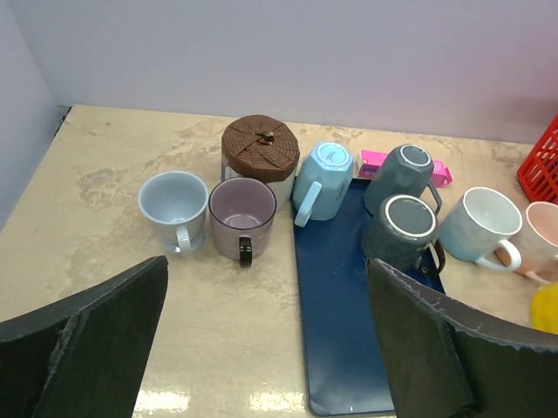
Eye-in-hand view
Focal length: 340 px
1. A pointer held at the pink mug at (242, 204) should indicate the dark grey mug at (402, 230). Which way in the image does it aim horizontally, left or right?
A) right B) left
A) right
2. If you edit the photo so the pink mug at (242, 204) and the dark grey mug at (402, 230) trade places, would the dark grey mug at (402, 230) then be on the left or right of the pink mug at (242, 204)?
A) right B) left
B) left
